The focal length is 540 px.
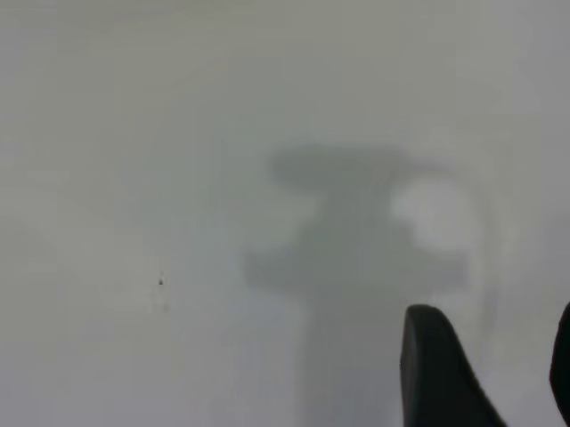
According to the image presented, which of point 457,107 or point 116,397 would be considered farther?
point 116,397

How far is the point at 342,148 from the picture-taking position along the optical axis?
1.291ft

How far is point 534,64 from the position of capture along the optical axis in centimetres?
37.1

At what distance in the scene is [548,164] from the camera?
14.83 inches

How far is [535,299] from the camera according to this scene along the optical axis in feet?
1.27

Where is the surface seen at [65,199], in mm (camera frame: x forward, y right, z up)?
(424, -174, 16)

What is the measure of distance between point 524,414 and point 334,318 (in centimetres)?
15.0

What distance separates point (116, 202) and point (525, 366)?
32.4 cm

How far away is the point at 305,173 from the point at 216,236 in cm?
8.3

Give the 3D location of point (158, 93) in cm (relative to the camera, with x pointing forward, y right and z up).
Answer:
(40.7, -9.9, 9.4)

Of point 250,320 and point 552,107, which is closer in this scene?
point 552,107

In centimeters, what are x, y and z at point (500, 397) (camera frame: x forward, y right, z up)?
(39.5, 15.0, -12.7)

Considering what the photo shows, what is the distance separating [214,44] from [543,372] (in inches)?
13.09

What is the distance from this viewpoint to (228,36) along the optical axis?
0.40 meters

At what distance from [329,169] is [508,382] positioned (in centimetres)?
20.0

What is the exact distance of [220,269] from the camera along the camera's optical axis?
0.41 metres

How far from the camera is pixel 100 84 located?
41.2 cm

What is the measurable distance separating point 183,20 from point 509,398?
1.181ft

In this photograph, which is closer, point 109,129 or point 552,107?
point 552,107

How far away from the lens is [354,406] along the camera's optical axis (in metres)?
0.41

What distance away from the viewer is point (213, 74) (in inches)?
15.76
